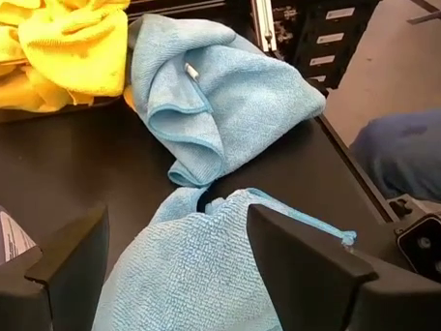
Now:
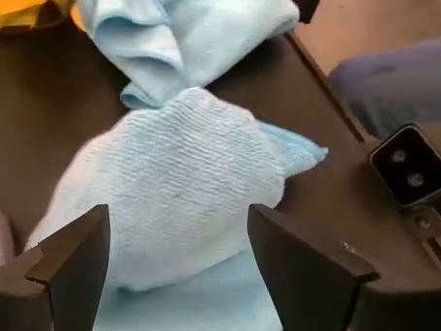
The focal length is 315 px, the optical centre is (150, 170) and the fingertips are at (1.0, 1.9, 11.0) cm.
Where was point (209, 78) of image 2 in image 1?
[245, 159]
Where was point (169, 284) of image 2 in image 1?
out of view
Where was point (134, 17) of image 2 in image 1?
[181, 108]
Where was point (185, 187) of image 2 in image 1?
[232, 277]
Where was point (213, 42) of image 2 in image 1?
[249, 127]
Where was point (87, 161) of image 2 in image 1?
[151, 247]
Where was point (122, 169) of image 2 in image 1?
[182, 261]
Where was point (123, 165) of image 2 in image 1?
[183, 258]
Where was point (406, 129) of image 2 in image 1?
[429, 219]
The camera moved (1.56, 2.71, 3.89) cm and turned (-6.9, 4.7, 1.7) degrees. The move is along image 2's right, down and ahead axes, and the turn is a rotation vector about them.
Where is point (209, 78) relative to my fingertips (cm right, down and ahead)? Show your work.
In image 1: (245, 159)
Lens distortion: small
Without the rotation = (245, 159) rotated by (6.9, -4.7, -1.7) degrees = (217, 119)
Parallax in y = 119 - 78 = 41 px
Pixels from centre = 119 - 170 = -51 px
Depth = (focal length × move down - pixels from centre × move ahead) / parallax = (315 × 2.71 - (-51) × 3.89) / 41 = (853.65 - (-198.39)) / 41 = 1052.04 / 41 = 25.7 cm
Right of the camera = (x - centre x) × depth / focal length = (209 - 150) × 25.7 / 315 = 4.8 cm
Down from the camera = (y - centre y) × depth / focal length = (78 - 170) × 25.7 / 315 = -7.5 cm
Offset = (right, down, depth) - fingertips = (4.8, -7.5, 25.7) - (1.0, 1.9, 11.0) = (3.8, -9.4, 14.7) cm
Would the fingertips close on that exact spot? no
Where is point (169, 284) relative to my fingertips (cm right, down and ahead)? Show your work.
In image 1: out of view, so can't triangulate
Depth by eye ≈ 19.4 cm
Right of the camera = (x - centre x) × depth / focal length = (169 - 150) × 19.4 / 315 = 1.2 cm
Down from the camera = (y - centre y) × depth / focal length = (284 - 170) × 19.4 / 315 = 7.0 cm
Offset = (right, down, depth) - fingertips = (1.2, 7.0, 19.4) - (1.0, 1.9, 11.0) = (0.2, 5.1, 8.4) cm
Would the fingertips close on that exact spot? no
